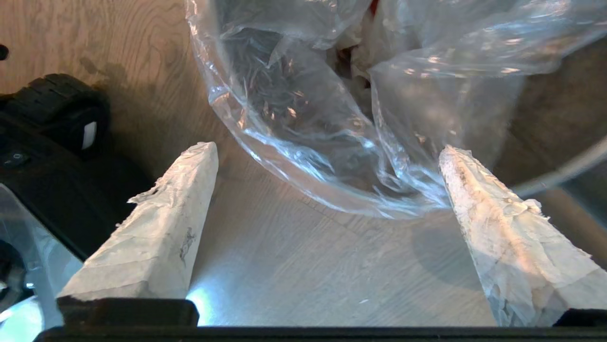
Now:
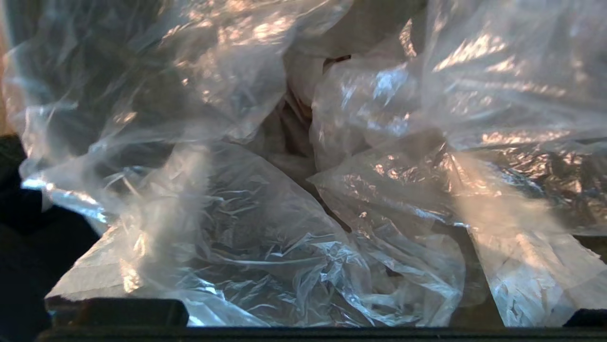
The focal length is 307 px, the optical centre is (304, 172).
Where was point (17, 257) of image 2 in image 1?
[78, 178]
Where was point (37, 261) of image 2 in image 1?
[93, 184]
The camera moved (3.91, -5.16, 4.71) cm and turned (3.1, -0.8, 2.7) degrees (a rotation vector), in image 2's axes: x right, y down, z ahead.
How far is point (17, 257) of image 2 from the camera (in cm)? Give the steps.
Same point in image 1: (78, 178)
Lens distortion: small
Without the rotation = (78, 178) rotated by (-3.1, 0.8, -2.7) degrees = (85, 205)
Parallax in x = 85 − 17 = 68 px
Pixels from centre = 85 − 304 = -219 px
Depth = (focal length × move right − pixels from centre × move ahead) / parallax = (307 × 3.91 − (-219) × 4.71) / 68 = (1200.37 − (-1031.49)) / 68 = 2231.86 / 68 = 32.8 cm
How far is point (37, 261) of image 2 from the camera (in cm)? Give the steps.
Same point in image 1: (93, 184)
Lens distortion: small
Without the rotation = (93, 184) rotated by (-3.1, 0.8, -2.7) degrees = (100, 210)
Parallax in x = 100 − 37 = 63 px
Pixels from centre = 100 − 304 = -204 px
Depth = (focal length × move right − pixels from centre × move ahead) / parallax = (307 × 3.91 − (-204) × 4.71) / 63 = (1200.37 − (-960.84)) / 63 = 2161.21 / 63 = 34.3 cm
